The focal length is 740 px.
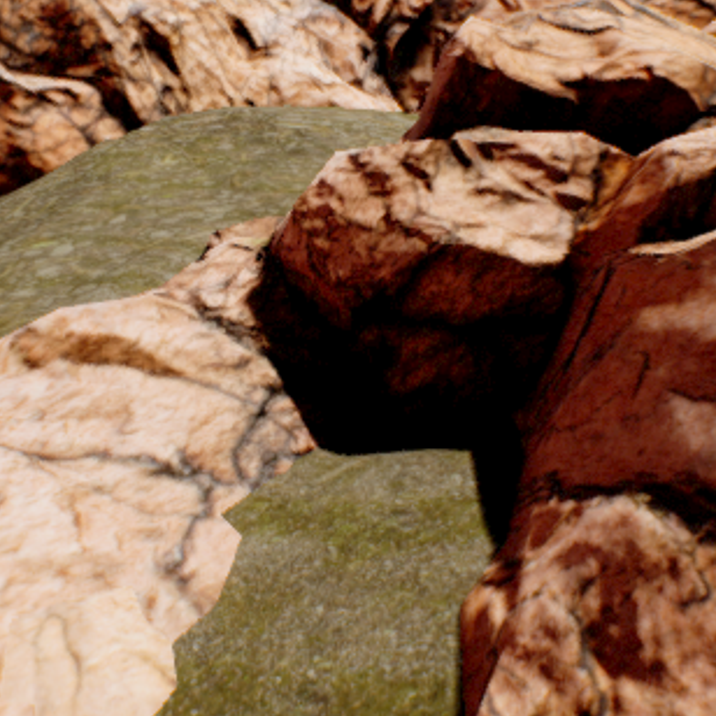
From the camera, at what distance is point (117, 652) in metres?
8.19

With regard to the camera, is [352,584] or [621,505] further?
[352,584]

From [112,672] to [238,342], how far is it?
21.4 ft

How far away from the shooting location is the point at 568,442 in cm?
860

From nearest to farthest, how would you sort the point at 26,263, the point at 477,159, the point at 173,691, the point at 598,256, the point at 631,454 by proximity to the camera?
the point at 631,454 → the point at 173,691 → the point at 598,256 → the point at 477,159 → the point at 26,263

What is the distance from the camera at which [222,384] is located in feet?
42.0

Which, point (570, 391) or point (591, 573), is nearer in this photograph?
point (591, 573)

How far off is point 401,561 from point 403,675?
1786 mm

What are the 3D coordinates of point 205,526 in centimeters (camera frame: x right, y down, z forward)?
(-214, 225, 1044)

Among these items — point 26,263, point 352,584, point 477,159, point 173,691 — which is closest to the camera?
point 173,691

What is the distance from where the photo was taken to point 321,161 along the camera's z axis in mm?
29484

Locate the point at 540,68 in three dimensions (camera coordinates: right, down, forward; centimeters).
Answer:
(355, -575, 1451)

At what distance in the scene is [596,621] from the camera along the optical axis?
6241mm

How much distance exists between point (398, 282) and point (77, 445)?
5663mm

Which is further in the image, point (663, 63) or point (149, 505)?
point (663, 63)

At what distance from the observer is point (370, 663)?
7.63 meters

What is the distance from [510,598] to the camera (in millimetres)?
7213

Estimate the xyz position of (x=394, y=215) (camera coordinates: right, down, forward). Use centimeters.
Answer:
(57, -247, 1256)

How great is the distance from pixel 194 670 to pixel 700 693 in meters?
4.93

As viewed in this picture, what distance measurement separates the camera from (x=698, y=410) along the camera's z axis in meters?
6.70

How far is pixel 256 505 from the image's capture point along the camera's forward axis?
10950 mm

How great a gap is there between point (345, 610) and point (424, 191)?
7037 mm

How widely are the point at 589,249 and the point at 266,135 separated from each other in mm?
24778
